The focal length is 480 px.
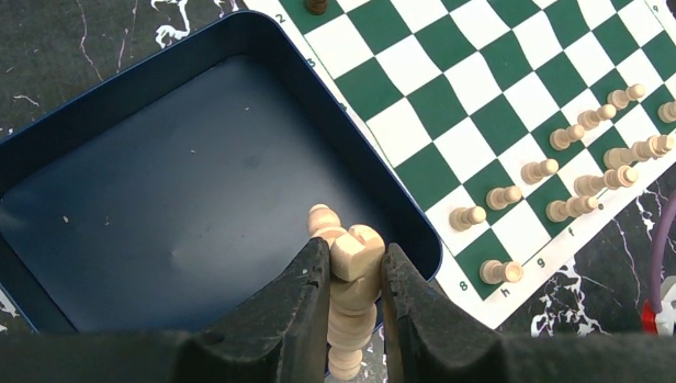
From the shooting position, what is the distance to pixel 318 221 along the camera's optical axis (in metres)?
0.166

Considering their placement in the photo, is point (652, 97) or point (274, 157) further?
point (652, 97)

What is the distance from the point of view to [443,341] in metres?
0.072

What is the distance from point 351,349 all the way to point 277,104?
19.7cm

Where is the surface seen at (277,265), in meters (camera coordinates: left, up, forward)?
(0.037, -0.046, 0.296)

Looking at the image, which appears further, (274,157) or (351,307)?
(274,157)

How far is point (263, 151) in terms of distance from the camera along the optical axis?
0.306 metres

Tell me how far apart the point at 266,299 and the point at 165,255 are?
8.12 inches

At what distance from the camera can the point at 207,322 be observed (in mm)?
281

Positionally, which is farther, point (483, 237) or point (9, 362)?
point (483, 237)

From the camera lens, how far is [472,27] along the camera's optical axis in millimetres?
360

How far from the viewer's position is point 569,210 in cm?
32.5

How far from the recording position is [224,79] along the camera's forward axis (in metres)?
0.308

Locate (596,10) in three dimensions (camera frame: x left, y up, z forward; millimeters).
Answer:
(-221, 155, 393)

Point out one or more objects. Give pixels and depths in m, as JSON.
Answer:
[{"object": "dark blue rectangular tray", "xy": [180, 179], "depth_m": 0.292}, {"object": "green-and-white checked board mat", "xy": [476, 58], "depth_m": 0.355}]

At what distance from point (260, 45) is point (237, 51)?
0.79 inches

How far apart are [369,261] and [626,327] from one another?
309 millimetres

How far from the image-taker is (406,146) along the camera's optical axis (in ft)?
1.083
